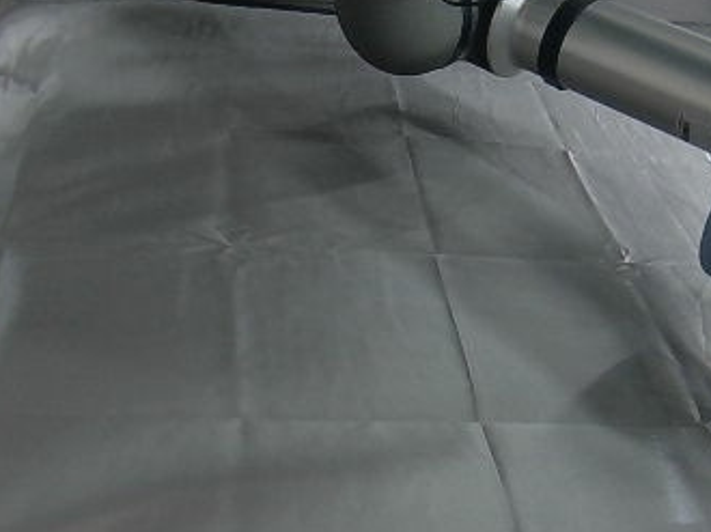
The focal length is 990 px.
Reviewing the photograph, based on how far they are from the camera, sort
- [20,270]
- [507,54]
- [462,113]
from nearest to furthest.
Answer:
[20,270], [507,54], [462,113]

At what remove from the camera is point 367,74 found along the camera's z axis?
117.2 centimetres

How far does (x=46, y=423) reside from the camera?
653 mm

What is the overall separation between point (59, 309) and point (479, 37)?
0.464m

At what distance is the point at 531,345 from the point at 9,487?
1.370 ft

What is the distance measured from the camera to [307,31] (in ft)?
4.085

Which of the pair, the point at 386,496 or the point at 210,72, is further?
the point at 210,72

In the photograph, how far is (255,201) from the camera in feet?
3.003

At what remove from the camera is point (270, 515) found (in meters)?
0.624

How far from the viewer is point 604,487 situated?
689 millimetres

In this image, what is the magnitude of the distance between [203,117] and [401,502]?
1.703 ft

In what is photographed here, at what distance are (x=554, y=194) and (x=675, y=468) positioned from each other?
1.197 feet

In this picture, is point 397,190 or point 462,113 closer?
point 397,190

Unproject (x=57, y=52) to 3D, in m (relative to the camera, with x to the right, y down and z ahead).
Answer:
(-0.309, -0.220, 1.036)

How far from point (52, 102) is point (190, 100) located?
0.473 feet

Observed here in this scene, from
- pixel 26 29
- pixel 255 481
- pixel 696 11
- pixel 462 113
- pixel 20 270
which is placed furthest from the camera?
pixel 696 11

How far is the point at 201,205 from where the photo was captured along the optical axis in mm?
893

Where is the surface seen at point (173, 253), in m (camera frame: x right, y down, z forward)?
(-0.152, -0.011, 0.830)

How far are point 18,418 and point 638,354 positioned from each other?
48.8 centimetres

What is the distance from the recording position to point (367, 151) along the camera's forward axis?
40.33 inches

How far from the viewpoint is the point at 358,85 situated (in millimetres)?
1147

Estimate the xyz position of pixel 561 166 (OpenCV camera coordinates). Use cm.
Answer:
(21.6, -10.3, 106.0)

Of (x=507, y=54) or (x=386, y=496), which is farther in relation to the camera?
(x=507, y=54)
